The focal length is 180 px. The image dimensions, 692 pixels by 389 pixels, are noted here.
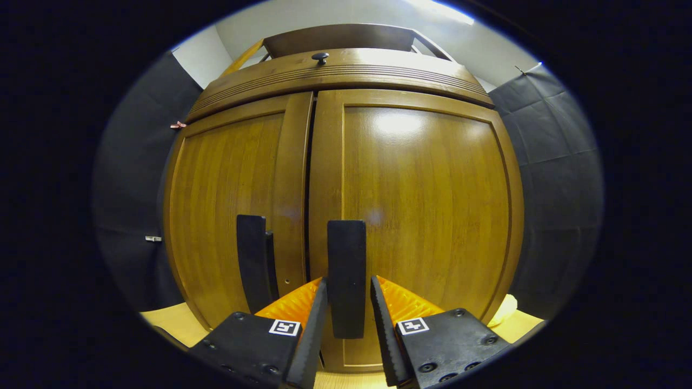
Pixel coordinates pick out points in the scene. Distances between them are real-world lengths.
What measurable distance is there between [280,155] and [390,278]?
0.616 feet

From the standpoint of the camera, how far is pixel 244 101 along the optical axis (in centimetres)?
19.2

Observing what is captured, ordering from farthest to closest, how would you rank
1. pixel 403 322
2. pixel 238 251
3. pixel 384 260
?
pixel 384 260 > pixel 238 251 > pixel 403 322

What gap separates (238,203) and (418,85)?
0.290 metres

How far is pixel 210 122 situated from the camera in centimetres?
18.8

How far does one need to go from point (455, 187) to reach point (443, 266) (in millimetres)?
96

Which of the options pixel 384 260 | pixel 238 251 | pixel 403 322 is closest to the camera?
pixel 403 322

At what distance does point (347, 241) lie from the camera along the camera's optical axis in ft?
0.402

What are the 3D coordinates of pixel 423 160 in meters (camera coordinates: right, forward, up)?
(0.079, 0.165, 0.045)

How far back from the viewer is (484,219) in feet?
0.500

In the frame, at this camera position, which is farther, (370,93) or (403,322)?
(370,93)

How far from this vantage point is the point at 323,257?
0.161 metres

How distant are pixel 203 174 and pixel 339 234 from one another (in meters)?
0.213

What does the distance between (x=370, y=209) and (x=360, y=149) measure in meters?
0.070

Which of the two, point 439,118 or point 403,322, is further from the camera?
point 439,118

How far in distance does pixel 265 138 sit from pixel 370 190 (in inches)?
5.64

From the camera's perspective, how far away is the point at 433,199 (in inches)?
6.31

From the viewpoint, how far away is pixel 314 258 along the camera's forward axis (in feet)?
0.531

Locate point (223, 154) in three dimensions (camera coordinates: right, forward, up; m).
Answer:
(-0.166, 0.181, 0.066)

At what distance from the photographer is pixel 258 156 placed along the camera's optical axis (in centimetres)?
17.8

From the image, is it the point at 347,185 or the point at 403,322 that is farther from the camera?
the point at 347,185

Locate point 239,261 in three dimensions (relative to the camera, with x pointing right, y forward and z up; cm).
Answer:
(-9.6, 12.4, -6.4)

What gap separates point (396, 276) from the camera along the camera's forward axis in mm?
154
